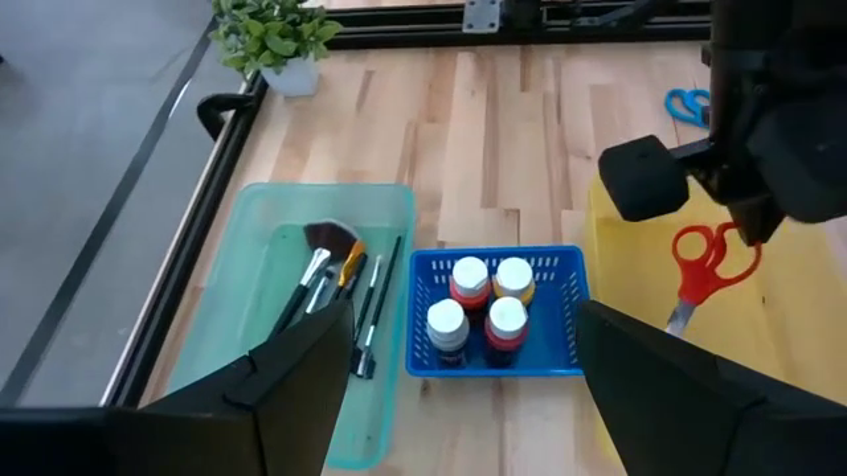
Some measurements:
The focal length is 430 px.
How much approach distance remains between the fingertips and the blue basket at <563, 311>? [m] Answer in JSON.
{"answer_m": 0.264}
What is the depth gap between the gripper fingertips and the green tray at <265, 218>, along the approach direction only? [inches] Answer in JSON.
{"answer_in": 14.3}
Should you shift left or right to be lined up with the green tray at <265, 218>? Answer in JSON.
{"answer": "left"}
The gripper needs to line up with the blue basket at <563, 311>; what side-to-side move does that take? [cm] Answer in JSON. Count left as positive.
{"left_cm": -11.8}
